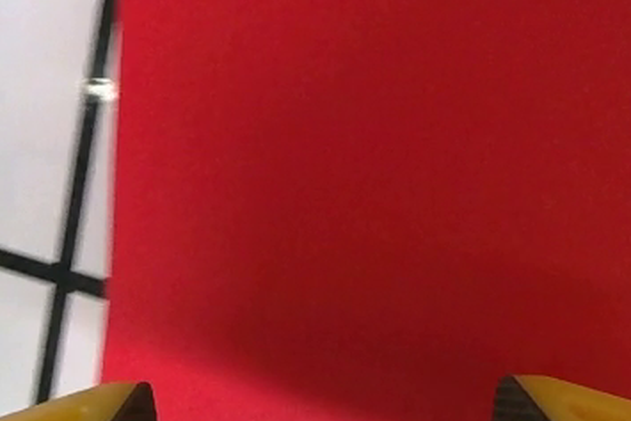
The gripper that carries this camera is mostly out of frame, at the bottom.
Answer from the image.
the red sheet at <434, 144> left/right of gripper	right
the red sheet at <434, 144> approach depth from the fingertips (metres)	0.03
